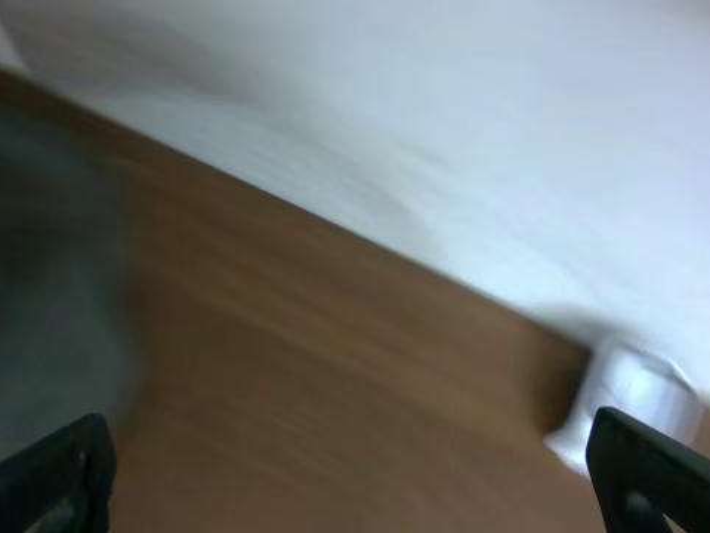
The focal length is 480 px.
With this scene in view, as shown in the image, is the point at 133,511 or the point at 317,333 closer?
the point at 133,511

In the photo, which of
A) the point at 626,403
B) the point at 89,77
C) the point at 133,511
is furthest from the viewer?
the point at 89,77

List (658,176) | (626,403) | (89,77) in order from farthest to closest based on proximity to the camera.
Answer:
(89,77) > (626,403) > (658,176)

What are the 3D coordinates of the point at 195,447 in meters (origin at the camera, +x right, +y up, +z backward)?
(-0.150, -0.171, -0.452)

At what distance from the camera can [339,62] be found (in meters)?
0.39

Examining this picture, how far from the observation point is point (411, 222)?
52.4 centimetres

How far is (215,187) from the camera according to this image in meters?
0.57

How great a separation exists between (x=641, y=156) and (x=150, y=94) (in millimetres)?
477

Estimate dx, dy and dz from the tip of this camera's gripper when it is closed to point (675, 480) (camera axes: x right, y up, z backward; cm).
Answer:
(4.8, 0.2, 2.5)

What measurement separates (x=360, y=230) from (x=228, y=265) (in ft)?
0.52

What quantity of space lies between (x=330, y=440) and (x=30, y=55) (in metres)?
0.55

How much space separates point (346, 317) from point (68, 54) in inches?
16.39

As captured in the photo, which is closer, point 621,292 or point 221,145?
point 621,292

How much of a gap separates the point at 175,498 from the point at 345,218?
33.6cm

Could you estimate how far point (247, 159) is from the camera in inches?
21.59

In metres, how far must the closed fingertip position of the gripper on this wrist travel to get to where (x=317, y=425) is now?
0.41

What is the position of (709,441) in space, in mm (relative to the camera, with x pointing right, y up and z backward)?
(406, -201, -544)

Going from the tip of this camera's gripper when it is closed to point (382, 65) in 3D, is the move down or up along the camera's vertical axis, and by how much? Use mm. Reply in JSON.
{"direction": "up", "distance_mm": 190}

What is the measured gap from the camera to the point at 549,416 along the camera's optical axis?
20.65 inches

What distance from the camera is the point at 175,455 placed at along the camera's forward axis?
44.6cm

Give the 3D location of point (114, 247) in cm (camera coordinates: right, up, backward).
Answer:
(-26.2, 2.0, -52.1)

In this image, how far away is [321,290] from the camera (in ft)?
1.78

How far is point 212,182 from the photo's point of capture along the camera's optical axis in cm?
57.8

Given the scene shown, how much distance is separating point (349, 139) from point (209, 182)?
210mm

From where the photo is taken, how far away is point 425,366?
1.725ft

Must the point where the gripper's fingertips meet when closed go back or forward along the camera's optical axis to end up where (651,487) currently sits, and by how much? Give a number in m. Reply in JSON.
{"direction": "back", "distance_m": 0.021}
